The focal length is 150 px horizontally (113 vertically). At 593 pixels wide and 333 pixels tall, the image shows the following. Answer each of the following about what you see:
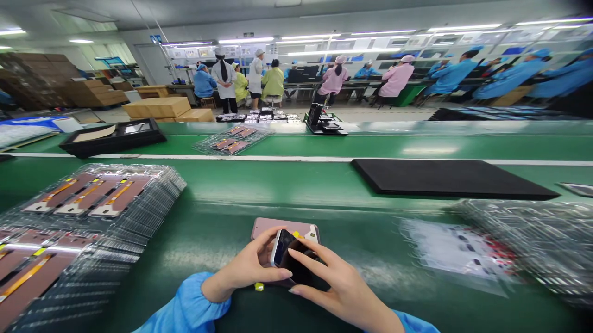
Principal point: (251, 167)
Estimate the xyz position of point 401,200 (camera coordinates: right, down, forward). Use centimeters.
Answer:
(47.9, 14.1, 46.5)

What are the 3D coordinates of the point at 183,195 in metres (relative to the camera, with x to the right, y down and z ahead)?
(-0.244, 0.130, 0.514)

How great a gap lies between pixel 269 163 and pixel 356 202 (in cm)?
36.7

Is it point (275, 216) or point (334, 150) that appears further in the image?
point (334, 150)

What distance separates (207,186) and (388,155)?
2.774 ft

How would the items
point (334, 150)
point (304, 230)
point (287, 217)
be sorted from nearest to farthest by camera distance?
point (304, 230) < point (287, 217) < point (334, 150)

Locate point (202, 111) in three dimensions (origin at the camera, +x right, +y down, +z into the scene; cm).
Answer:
(-69.6, -104.1, 202.4)

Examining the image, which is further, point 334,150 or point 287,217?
point 334,150

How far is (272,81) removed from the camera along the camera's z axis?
3041mm

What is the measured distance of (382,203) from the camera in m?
0.456

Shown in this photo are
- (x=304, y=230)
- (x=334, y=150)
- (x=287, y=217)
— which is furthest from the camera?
(x=334, y=150)

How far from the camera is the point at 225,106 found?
337.8cm

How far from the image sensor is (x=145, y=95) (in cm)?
387.0

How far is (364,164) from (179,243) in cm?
72.0

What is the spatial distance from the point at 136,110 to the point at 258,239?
2.289 meters

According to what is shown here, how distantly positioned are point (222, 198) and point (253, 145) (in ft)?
1.445

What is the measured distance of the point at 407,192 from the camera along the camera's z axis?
483 millimetres

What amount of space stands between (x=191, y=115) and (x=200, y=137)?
1317 mm

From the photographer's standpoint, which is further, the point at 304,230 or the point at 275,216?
the point at 275,216

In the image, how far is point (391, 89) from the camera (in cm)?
302.7

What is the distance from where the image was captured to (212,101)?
3.561 meters

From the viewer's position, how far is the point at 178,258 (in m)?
0.347

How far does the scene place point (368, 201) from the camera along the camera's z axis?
0.463 meters
